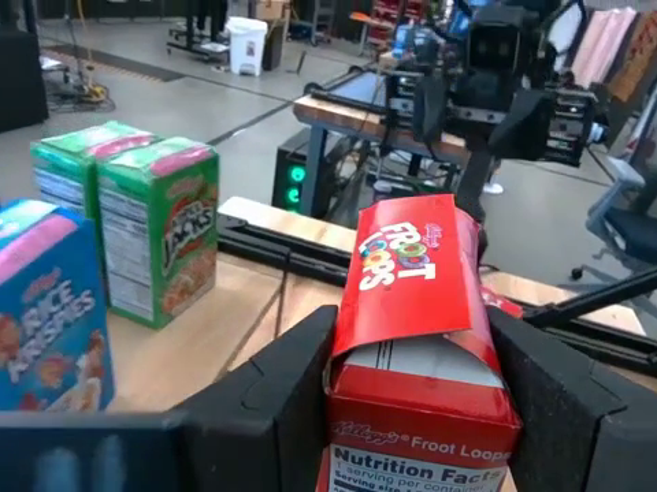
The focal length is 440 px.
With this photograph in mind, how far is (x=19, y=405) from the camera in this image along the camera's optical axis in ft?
0.663

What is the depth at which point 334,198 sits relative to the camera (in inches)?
101.81

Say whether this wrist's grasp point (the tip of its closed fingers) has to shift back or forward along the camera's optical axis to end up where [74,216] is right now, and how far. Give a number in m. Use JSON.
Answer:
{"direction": "forward", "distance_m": 0.116}

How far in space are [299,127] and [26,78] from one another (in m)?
2.059

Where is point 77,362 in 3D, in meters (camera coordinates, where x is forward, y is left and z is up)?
(0.237, 0.127, -0.060)

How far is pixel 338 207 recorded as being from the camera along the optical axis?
255.9 cm

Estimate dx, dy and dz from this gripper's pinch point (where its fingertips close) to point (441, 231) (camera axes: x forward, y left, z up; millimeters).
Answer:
(1, -7, 24)

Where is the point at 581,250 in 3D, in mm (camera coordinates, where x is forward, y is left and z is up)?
(2833, -1707, -32)

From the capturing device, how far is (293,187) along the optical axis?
231.1 cm

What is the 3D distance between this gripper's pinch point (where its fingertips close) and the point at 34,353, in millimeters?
179

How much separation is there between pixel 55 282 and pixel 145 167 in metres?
0.101

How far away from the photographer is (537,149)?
1.180ft

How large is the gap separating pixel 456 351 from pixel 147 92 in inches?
187.56

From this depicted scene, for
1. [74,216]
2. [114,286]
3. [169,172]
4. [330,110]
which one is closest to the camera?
[74,216]

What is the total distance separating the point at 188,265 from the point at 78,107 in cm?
392.0

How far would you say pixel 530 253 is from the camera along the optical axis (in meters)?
2.679

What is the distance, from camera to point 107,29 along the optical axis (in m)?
5.893

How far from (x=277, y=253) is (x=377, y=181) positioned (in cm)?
196.0

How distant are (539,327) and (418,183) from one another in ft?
7.313

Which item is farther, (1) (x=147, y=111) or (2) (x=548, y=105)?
(1) (x=147, y=111)

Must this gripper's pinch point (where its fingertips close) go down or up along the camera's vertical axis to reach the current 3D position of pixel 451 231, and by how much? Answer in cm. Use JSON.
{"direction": "up", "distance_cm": 2.4}

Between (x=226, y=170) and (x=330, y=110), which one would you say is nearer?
(x=330, y=110)

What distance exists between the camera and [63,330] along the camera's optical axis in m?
0.223

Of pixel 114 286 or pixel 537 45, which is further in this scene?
pixel 537 45

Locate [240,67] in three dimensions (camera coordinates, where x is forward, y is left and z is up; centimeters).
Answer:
(552.7, 105.7, 217.4)

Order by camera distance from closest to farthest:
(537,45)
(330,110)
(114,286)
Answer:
(114,286), (537,45), (330,110)

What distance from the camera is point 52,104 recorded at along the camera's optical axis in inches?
138.98
